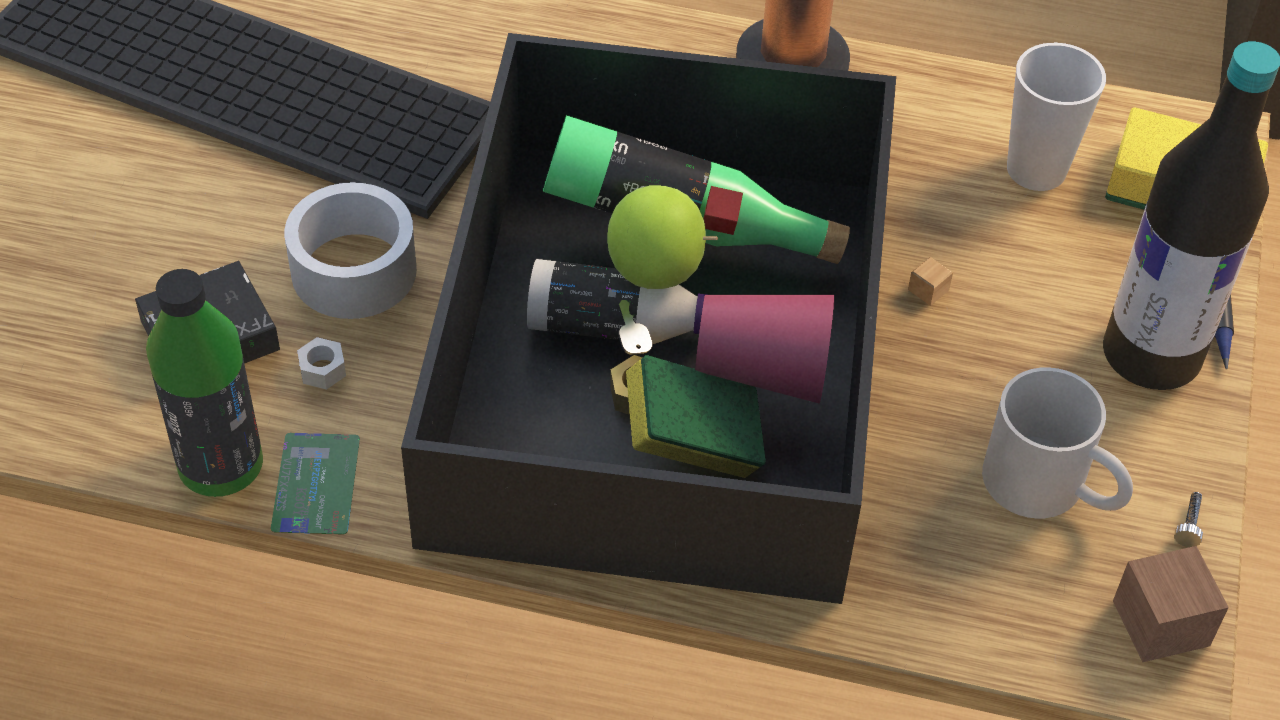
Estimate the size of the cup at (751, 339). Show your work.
Physical span: about 9.1 cm
Opposite edges: (699, 333), (828, 349)
Span in pixels = sqrt((828 - 699)^2 + (349 - 333)^2) = 130 px
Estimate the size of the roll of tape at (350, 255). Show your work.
Physical span: about 10.7 cm
Opposite edges: (344, 183), (356, 317)
Span in pixels = sqrt((356 - 344)^2 + (317 - 183)^2) = 135 px
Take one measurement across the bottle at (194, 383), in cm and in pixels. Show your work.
Physical span: about 5.9 cm
Opposite edges: (157, 393), (245, 371)
Span in pixels = sqrt((245 - 157)^2 + (393 - 371)^2) = 91 px
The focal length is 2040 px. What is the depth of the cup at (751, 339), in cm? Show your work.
Depth = focal length * physical span / span in pixels = 2040 * 9.1 / 130 = 142.8 cm
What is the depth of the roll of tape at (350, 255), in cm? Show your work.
Depth = focal length * physical span / span in pixels = 2040 * 10.7 / 135 = 161.7 cm
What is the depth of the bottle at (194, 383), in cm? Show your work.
Depth = focal length * physical span / span in pixels = 2040 * 5.9 / 91 = 132.3 cm
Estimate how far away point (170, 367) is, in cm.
133.3
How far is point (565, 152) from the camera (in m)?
1.510
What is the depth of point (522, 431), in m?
1.480
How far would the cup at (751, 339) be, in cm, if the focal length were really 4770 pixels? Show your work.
Depth = focal length * physical span / span in pixels = 4770 * 9.1 / 130 = 333.9 cm
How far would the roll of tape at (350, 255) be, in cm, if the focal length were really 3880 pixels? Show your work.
Depth = focal length * physical span / span in pixels = 3880 * 10.7 / 135 = 307.5 cm
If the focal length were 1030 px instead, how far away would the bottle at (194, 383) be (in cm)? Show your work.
Depth = focal length * physical span / span in pixels = 1030 * 5.9 / 91 = 66.8 cm
